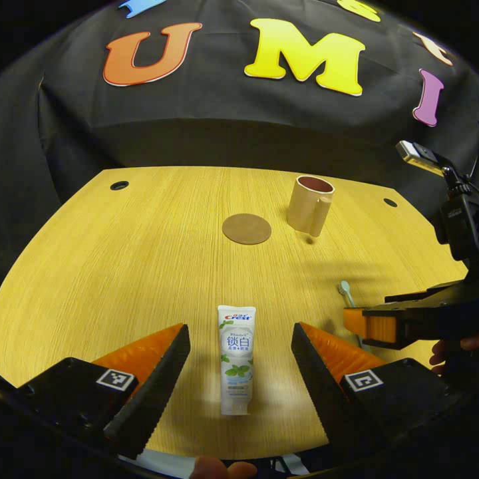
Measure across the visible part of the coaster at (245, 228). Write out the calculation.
True span: about 8.4 cm
Edge pixels: (222, 229), (271, 229)
Span in the image = 271 - 222 = 49 px
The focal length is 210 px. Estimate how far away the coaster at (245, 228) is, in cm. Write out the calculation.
Depth = focal length * true span / span in the image = 210 * 8.4 / 49 = 36.0 cm
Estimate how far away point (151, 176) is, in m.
0.48
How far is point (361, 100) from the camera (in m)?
0.41
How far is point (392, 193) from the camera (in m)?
0.59
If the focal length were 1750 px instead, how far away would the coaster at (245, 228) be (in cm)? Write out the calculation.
Depth = focal length * true span / span in the image = 1750 * 8.4 / 49 = 300.0 cm
